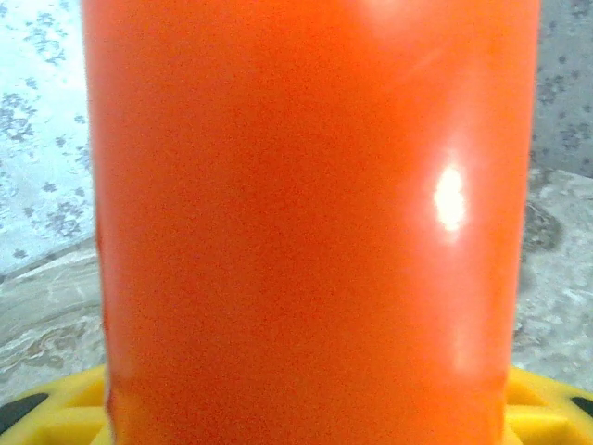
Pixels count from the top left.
**Question:** Is it point <387, 131> or point <48, 369> that's farther from the camera? Reply in plain English.
**Answer:** Comparing point <387, 131> with point <48, 369>, the object at greater depth is point <48, 369>.

**Question:** From the camera, how far is point <419, 72>? Reply in plain English.
**Answer:** The camera is separated from point <419, 72> by 1.6 inches.

**Question:** how far past point <8, 197> is point <562, 173>, depth-wise
Reply in plain English.
**Answer:** Point <562, 173> is farther from the camera than point <8, 197> by 6.7 inches.

**Question:** How far off is point <132, 357> from whoever took this picture? Reply in plain English.
**Answer:** In camera coordinates, point <132, 357> has a depth of 1.9 inches.

**Question:** depth from camera for point <551, 241>
Reply in plain English.
**Answer:** Along the camera's viewing axis, point <551, 241> is 17.1 inches out.

**Question:** How far off is point <562, 173> from point <419, 72>? Reply in plain English.
**Answer:** The estimated distance from point <562, 173> to point <419, 72> is 25.8 inches.

